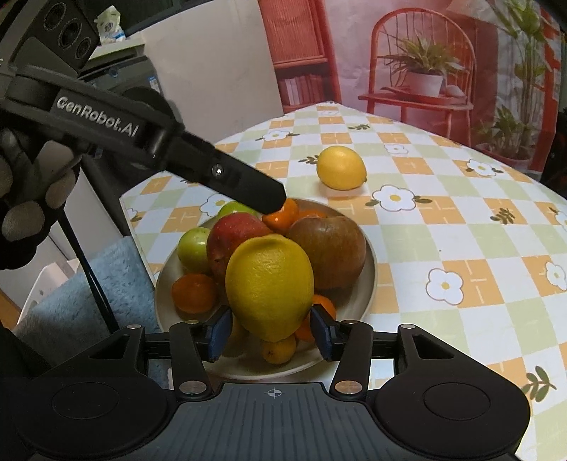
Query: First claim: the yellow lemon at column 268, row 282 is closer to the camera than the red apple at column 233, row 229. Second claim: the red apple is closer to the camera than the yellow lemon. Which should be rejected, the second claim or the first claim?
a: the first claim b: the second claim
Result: b
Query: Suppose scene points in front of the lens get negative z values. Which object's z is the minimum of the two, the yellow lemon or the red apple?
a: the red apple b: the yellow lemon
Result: a
